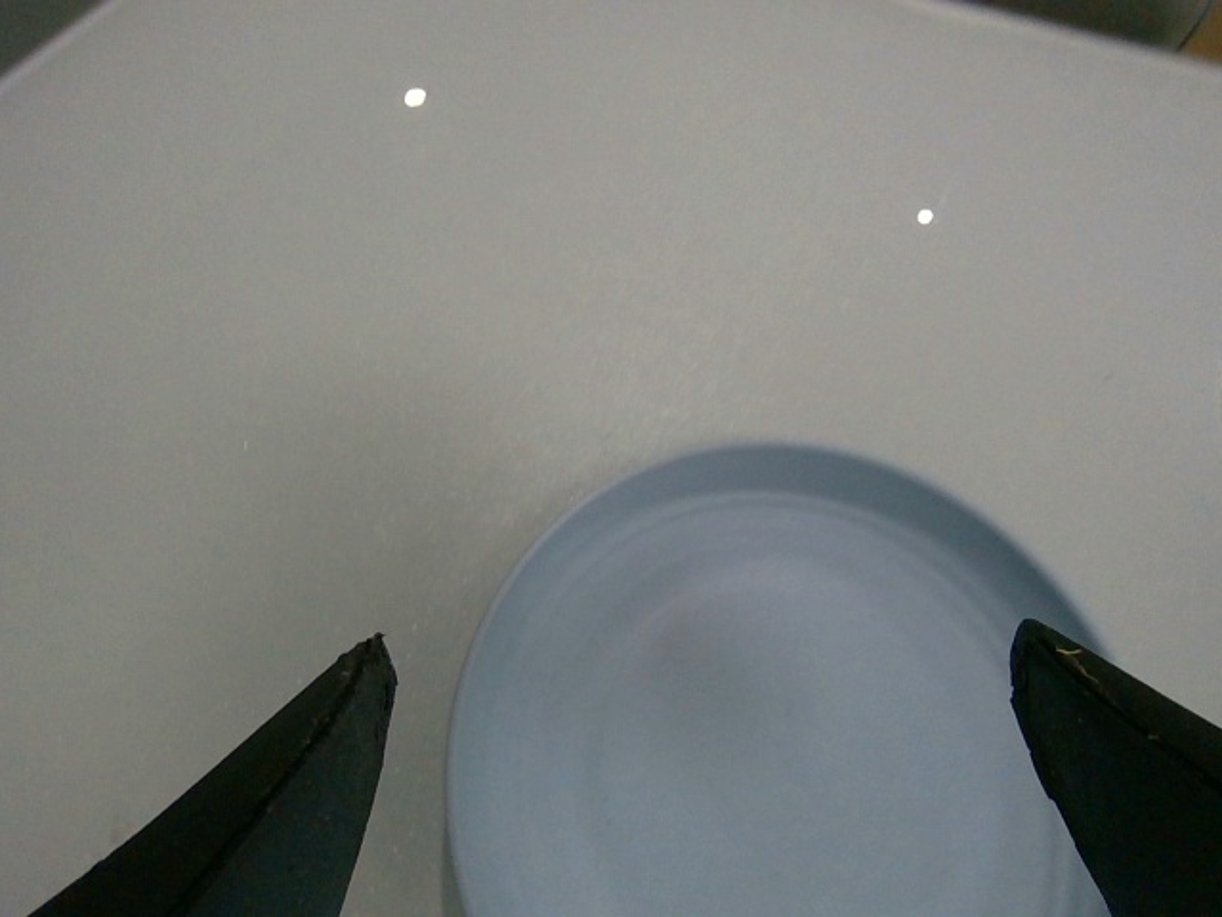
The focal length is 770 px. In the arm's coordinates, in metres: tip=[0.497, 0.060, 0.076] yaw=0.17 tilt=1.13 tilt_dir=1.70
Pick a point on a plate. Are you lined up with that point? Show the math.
Plate: at (732, 705)
Going straight down, the gripper lands at: (588, 818)
Offset right in the image ≈ 0.044 m
Offset up in the image ≈ 0.034 m
Image right, in the arm's axes = (cos(yaw), sin(yaw)) = (cos(0.17), sin(0.17)) = (0.986, 0.169)
Image up, in the arm's axes = (-sin(yaw), cos(yaw)) = (-0.169, 0.986)
Move = offset right * image right + offset up * image up = 0.044 * (0.986, 0.169) + 0.034 * (-0.169, 0.986) = (0.038, 0.041) m
Target = tip + move = (0.497, 0.060) + (0.038, 0.041) = (0.535, 0.101) m
Length of the move = sqrt(0.038^2 + 0.041^2) = 0.056 m
Lined up (within 0.02 m)? 0.056 >= 0.02, so no
